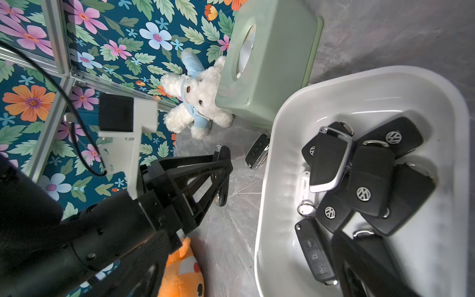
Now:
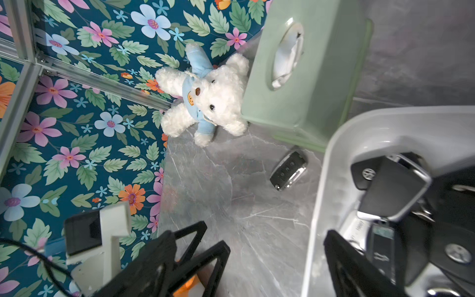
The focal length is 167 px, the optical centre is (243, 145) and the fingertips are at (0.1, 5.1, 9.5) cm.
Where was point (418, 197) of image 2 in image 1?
[345, 159]
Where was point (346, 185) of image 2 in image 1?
[297, 159]
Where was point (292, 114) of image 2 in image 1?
[245, 96]
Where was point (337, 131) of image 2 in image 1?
[281, 107]
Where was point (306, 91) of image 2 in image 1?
[253, 77]
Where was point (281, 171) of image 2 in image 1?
[252, 152]
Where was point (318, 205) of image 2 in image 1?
[267, 168]
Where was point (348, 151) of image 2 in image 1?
[297, 128]
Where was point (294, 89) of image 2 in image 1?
[247, 76]
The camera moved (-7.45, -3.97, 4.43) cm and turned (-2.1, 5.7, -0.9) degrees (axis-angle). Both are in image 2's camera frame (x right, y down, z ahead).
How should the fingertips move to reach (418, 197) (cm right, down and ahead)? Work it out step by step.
In image 1: (345, 159)
Lens distortion: small
Corrected for the turn = (345, 159) rotated by (2.1, -5.7, 0.9) degrees = (323, 154)
Shift in x = 323 - 418 = -95 px
Pixels from centre = 323 - 243 = 80 px
Depth = (focal length · move right - pixels from centre · move ahead) / shift = (167 · (-7.45) - 80 · 4.43) / (-95) = (-1244.15 - 354.4) / (-95) = -1598.55 / (-95) = 16.8 cm
Right of the camera ≈ 17.7 cm
Down from the camera ≈ 4.9 cm
Offset = (right, down, depth) - fingertips = (17.7, 4.9, 16.8) - (0.1, 5.1, 9.5) = (17.6, -0.2, 7.3) cm
Between the fingers? no
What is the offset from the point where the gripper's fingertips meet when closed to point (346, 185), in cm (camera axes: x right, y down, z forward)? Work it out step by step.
In image 1: (297, 159)
Lens distortion: small
Corrected for the turn = (297, 159) rotated by (2.1, -5.7, 0.9) degrees = (279, 153)
Shift in x = 279 - 346 = -67 px
Pixels from centre = 279 - 243 = 36 px
Depth = (focal length · move right - pixels from centre · move ahead) / shift = (167 · (-7.45) - 36 · 4.43) / (-67) = (-1244.15 - 159.48) / (-67) = -1403.63 / (-67) = 20.9 cm
Right of the camera ≈ 12.9 cm
Down from the camera ≈ 4.8 cm
Offset = (right, down, depth) - fingertips = (12.9, 4.8, 20.9) - (0.1, 5.1, 9.5) = (12.8, -0.3, 11.4) cm
Between the fingers? no
